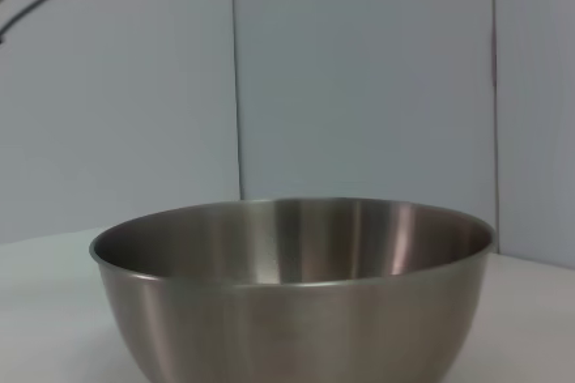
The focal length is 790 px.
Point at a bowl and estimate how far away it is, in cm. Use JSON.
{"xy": [297, 303], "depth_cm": 35.1}
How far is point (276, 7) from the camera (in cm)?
97.0
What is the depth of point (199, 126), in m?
1.020
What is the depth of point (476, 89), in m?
0.736
